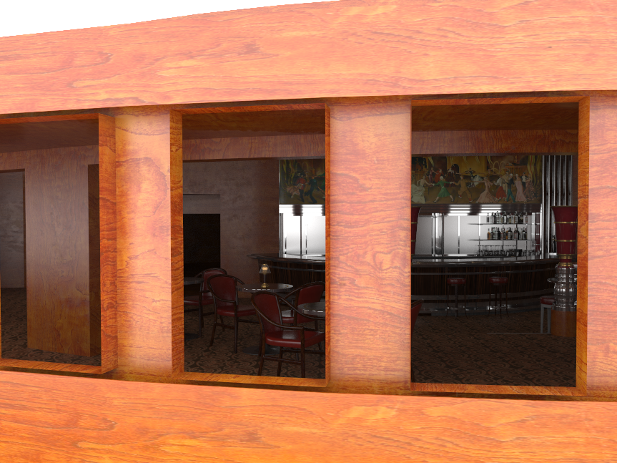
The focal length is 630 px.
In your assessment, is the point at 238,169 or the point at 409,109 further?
the point at 238,169

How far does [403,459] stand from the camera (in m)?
3.11

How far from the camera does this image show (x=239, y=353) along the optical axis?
6.94 meters

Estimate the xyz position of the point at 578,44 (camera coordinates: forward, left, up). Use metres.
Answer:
(2.97, -1.26, 0.87)

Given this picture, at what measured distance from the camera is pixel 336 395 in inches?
124

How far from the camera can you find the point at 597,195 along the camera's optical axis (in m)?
3.19

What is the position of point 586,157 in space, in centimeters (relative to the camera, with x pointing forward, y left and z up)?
(307, -134, 36)

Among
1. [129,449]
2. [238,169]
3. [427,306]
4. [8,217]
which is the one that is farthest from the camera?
[238,169]

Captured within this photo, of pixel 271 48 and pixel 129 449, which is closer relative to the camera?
pixel 271 48

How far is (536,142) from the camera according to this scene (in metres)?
5.61

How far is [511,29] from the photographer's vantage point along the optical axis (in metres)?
3.00

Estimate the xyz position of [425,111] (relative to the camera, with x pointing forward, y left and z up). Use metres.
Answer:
(4.62, -0.85, 0.87)

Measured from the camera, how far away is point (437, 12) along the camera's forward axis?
3.05 m

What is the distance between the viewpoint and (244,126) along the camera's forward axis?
5342 mm

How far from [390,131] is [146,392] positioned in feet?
6.19

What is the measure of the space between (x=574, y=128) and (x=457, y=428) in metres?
3.46

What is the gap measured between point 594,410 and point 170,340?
2218mm

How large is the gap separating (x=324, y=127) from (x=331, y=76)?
232 cm

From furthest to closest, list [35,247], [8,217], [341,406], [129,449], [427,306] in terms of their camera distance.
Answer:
[8,217], [427,306], [35,247], [129,449], [341,406]

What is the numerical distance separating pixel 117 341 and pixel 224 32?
1828 millimetres

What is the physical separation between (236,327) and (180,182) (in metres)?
3.70

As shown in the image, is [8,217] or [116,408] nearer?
[116,408]

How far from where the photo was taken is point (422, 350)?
23.2 feet
